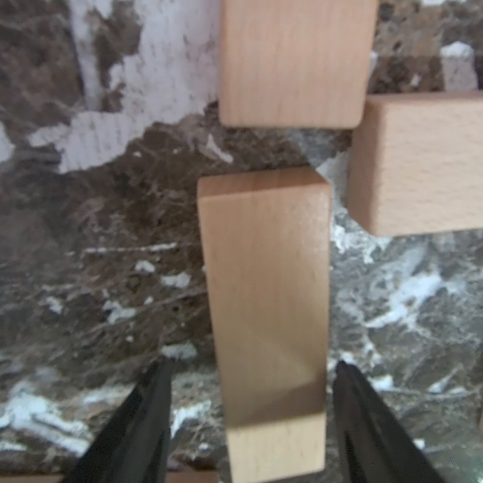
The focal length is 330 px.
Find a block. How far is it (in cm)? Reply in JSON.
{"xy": [262, 212], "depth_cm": 7.1}
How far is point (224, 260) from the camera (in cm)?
7.4
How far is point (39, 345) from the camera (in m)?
0.092
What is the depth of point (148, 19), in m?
0.069
